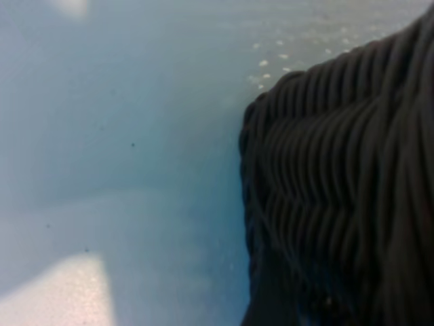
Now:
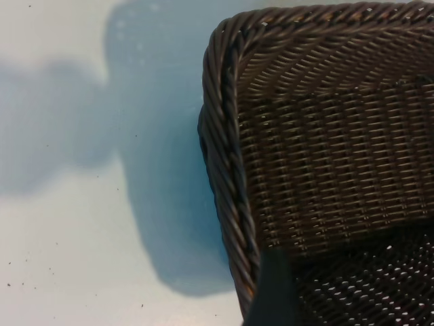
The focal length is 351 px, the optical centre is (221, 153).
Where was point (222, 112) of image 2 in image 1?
moved
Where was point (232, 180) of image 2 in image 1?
moved
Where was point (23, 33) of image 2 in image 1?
out of view
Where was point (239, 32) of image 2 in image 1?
moved
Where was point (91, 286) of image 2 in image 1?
out of view
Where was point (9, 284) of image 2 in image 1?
out of view
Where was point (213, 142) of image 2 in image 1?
moved
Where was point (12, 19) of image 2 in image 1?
out of view
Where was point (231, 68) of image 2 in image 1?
moved
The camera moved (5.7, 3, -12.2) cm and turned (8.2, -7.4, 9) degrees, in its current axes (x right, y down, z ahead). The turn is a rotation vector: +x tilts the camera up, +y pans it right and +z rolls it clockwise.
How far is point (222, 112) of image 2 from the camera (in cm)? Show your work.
Same point in image 1: it moved, so can't triangulate
Depth by eye: about 10.4 cm
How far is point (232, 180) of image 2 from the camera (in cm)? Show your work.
Same point in image 1: it moved, so can't triangulate
Depth by eye: about 10.5 cm
